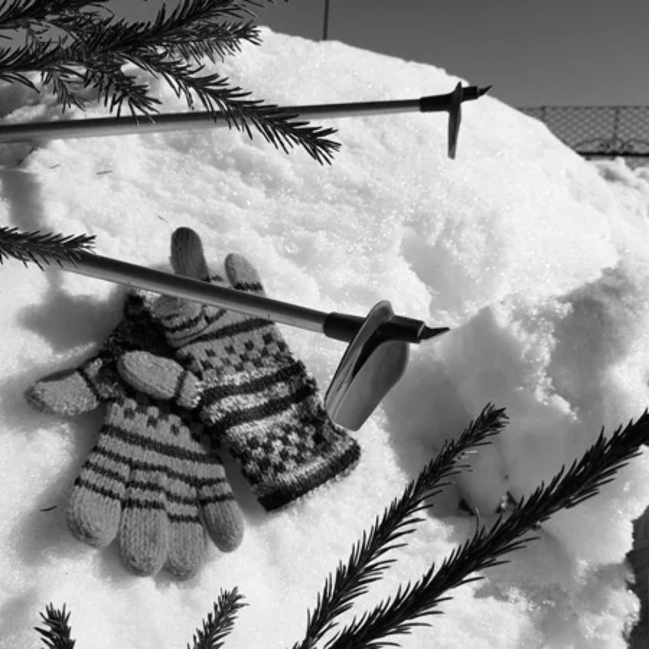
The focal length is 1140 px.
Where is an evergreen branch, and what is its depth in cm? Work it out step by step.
Pixel: (245, 110)
Edge pixels: (137, 61), (333, 153)
Size in pixels = sqrt((333 - 137)^2 + (153 - 61)^2) = 217 px
Real size ≈ 13.1 cm
Distance from the camera = focal length * real size / size in pixels = 1140 * 13.1 / 217 = 68.8 cm
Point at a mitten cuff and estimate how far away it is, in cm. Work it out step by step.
Pixel: (309, 475)
Edge pixels: (260, 502), (358, 446)
Size in pixels = sqrt((358 - 260)^2 + (502 - 446)^2) = 113 px
Real size ≈ 10.0 cm
Distance from the camera = focal length * real size / size in pixels = 1140 * 10.0 / 113 = 100.9 cm
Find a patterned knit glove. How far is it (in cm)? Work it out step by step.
Pixel: (142, 462)
Edge pixels: (101, 349), (185, 577)
Size in pixels = sqrt((185 - 101)^2 + (577 - 349)^2) = 243 px
Real size ≈ 20.2 cm
Distance from the camera = focal length * real size / size in pixels = 1140 * 20.2 / 243 = 94.8 cm
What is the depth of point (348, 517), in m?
1.017
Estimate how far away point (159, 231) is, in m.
1.138
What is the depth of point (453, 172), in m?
1.312
